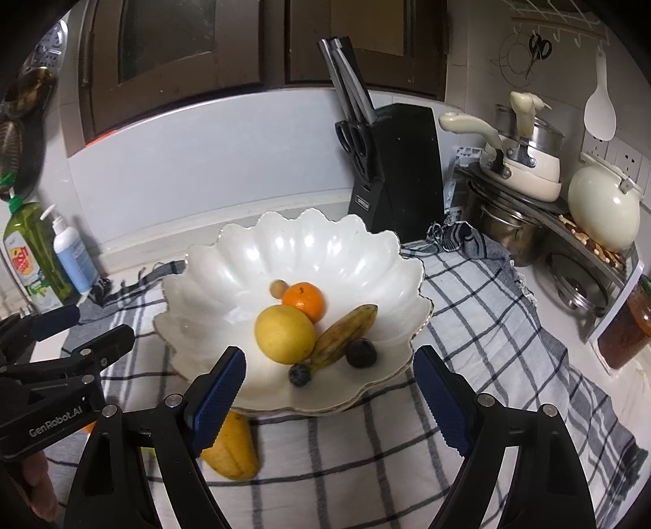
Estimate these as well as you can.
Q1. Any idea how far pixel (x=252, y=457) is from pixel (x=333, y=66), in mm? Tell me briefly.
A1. Measured in 3D, the distance from pixel (x=252, y=457) to pixel (x=333, y=66) is 444 mm.

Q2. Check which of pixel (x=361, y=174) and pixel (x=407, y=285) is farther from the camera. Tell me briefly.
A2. Comparing pixel (x=361, y=174) with pixel (x=407, y=285), the object at greater depth is pixel (x=361, y=174).

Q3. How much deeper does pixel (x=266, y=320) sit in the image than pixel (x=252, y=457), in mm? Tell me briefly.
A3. With pixel (x=252, y=457) set to zero depth, pixel (x=266, y=320) sits at 61 mm.

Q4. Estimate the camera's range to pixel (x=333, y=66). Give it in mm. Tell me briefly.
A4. Pixel (x=333, y=66) appears at a camera distance of 247 mm.

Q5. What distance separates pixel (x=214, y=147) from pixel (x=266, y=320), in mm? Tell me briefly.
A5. distance from pixel (x=214, y=147) to pixel (x=266, y=320) is roughly 292 mm

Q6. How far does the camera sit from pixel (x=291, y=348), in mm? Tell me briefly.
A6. The camera sees pixel (x=291, y=348) at a depth of 209 mm.

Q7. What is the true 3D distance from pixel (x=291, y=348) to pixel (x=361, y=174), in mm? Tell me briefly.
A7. The straight-line distance between pixel (x=291, y=348) and pixel (x=361, y=174) is 279 mm.

